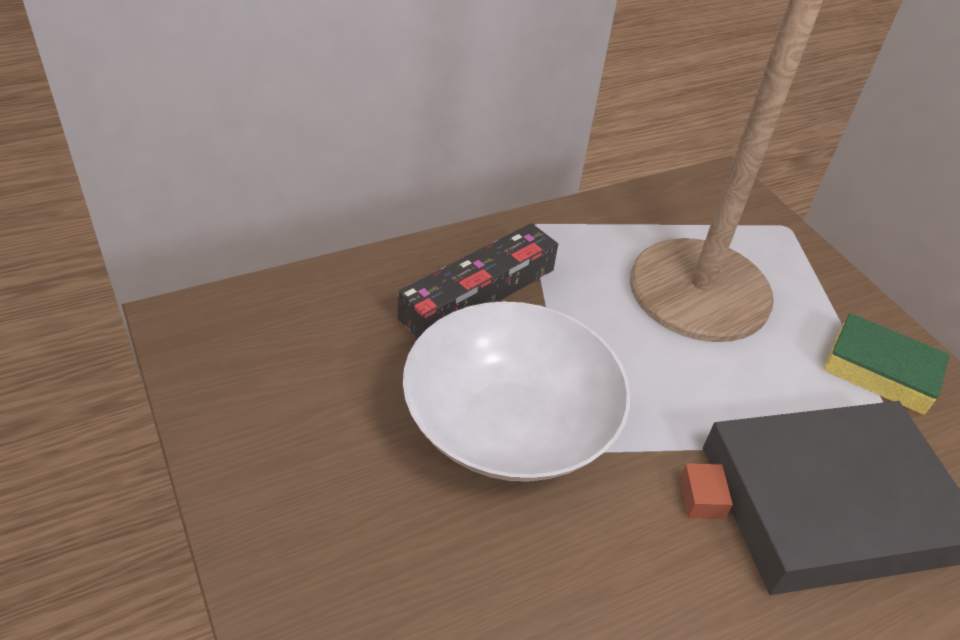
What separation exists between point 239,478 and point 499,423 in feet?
0.716

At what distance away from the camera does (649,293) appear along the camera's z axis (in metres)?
0.849

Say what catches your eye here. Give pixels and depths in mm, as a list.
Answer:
- box (478, 278): 808 mm

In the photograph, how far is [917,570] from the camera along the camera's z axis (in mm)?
666

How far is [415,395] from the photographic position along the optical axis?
70.6 cm

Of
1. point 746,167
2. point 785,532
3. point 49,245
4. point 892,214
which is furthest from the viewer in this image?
point 49,245

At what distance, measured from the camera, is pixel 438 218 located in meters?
1.345

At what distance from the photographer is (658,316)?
832 mm

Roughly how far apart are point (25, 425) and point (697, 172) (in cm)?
118.9

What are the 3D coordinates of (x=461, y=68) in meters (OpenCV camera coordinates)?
(-0.025, -0.345, 1.170)

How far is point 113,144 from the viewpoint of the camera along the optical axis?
1021mm

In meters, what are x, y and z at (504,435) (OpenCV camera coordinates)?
(0.021, 0.098, 0.724)

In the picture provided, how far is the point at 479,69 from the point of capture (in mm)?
1184

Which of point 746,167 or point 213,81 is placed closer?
point 746,167

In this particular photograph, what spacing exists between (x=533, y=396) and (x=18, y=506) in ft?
3.330

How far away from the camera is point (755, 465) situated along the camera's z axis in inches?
26.81

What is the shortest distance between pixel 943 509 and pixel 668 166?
160.3 centimetres

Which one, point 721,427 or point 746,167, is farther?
point 746,167
